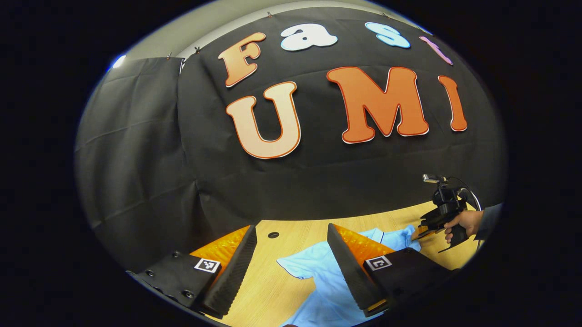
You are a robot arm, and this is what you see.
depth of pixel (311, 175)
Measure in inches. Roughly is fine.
Estimated at 23 inches.
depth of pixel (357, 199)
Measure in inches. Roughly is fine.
Estimated at 23 inches.
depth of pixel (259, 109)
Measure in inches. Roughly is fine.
Estimated at 21 inches.
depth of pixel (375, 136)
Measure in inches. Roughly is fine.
Estimated at 18 inches.
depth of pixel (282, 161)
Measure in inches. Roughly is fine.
Estimated at 24 inches.
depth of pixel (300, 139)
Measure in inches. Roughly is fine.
Estimated at 21 inches.
